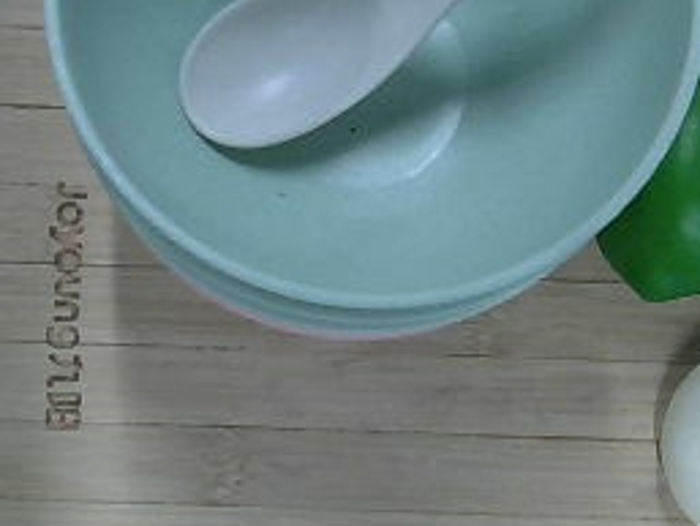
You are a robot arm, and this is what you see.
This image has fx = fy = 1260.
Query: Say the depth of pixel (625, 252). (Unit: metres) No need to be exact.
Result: 0.34
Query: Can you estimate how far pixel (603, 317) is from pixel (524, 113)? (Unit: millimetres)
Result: 87
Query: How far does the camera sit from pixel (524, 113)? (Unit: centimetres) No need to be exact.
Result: 30
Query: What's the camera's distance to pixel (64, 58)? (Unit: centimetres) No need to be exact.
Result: 25
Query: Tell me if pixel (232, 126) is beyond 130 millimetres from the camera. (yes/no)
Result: yes
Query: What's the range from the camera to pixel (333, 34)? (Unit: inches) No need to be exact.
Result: 12
